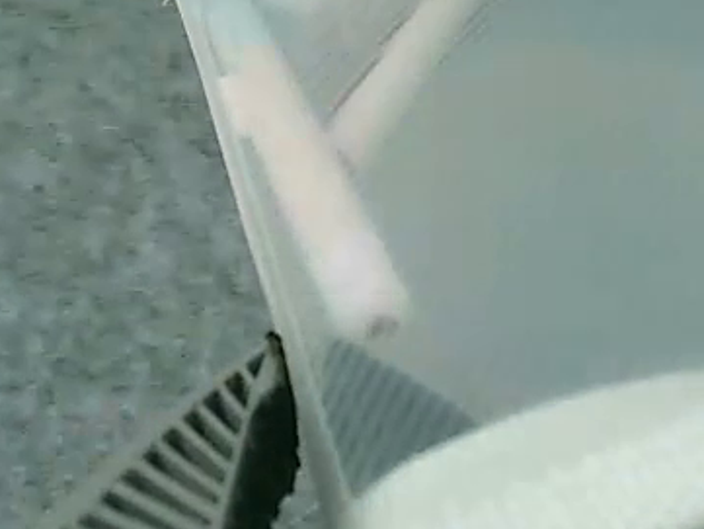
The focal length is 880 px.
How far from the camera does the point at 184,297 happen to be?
0.228 m

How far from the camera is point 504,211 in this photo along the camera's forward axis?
0.638 feet

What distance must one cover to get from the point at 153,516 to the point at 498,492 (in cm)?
3.0

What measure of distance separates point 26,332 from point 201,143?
6.6cm

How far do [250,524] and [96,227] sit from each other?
0.517 feet

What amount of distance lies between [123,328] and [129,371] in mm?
11

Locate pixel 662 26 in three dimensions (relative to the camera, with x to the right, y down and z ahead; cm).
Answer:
(6.9, -5.3, 19.3)

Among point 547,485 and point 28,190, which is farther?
point 28,190

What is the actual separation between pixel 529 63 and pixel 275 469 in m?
0.133

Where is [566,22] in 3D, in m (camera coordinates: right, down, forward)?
(0.048, -0.055, 0.197)

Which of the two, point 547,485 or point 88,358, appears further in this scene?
point 88,358

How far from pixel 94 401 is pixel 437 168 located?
0.109 m

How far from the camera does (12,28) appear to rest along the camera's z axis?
0.223m

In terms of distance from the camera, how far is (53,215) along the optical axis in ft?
0.745

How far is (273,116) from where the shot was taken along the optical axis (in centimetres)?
14.2

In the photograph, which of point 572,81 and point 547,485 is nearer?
point 547,485

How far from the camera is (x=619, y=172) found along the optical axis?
0.195 meters

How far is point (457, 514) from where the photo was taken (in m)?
0.072

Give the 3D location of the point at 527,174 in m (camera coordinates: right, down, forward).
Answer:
(0.039, -0.020, 0.196)

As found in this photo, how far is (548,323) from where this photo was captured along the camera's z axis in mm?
192

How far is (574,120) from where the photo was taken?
19.7 centimetres
